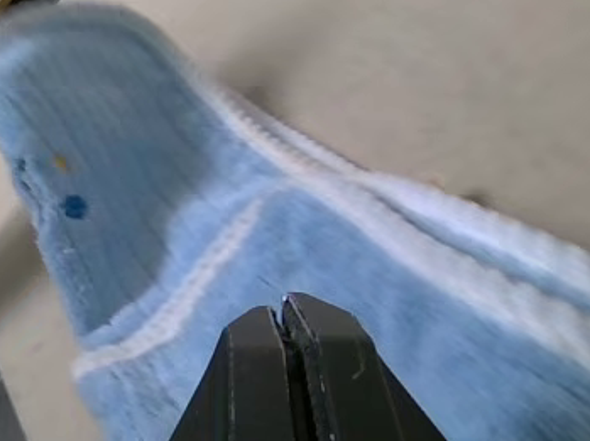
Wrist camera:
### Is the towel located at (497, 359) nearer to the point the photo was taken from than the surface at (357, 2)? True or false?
true

